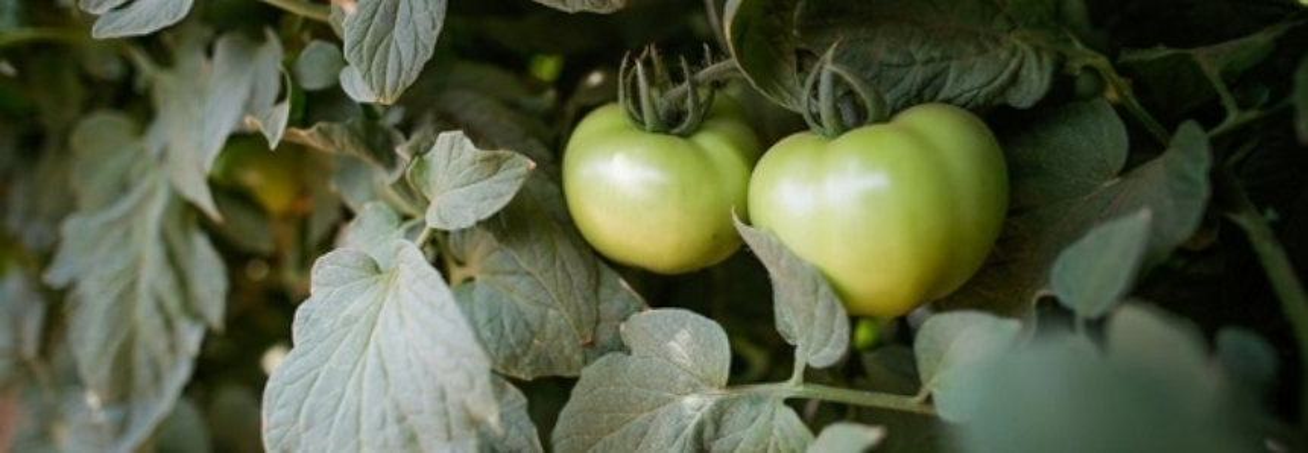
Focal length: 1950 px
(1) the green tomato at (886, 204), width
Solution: Approximately 72 mm.
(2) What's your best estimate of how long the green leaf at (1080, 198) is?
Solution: Approximately 92 mm.
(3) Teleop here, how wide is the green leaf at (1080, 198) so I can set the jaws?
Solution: Approximately 56 mm.
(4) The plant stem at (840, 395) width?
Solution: Approximately 4 mm.
